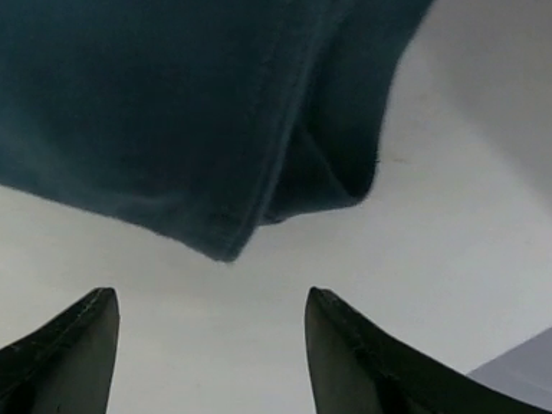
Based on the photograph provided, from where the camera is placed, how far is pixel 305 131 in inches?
5.64

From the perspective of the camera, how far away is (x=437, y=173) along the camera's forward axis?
18.6 centimetres

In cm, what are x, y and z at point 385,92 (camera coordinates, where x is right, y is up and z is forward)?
(2.7, 2.8, 14.6)

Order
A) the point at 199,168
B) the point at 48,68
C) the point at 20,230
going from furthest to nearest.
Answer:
the point at 20,230, the point at 199,168, the point at 48,68

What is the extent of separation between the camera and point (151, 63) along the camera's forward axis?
117 mm

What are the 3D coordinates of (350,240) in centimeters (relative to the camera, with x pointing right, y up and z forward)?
(2.5, -1.2, 20.3)

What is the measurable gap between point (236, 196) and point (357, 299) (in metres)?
0.112

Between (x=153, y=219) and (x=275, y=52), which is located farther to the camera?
(x=153, y=219)

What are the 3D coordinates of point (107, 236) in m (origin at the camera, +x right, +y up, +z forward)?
(-0.051, -0.009, 0.168)

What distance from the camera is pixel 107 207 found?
0.138 metres

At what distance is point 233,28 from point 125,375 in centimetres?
17.2

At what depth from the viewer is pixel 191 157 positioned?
13.1cm

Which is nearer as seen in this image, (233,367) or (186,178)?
(186,178)

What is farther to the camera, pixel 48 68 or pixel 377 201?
pixel 377 201

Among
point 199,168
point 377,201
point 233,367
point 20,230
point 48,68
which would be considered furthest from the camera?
point 233,367

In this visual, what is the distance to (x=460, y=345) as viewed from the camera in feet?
0.969

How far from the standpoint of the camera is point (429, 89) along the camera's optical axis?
0.522 ft

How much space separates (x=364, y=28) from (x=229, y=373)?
17.6 centimetres

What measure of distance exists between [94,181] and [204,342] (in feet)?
0.392

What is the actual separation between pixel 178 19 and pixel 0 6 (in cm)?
3.4

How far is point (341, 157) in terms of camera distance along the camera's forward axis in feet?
0.494

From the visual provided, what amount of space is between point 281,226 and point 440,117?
0.191ft

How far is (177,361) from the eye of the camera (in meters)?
0.238
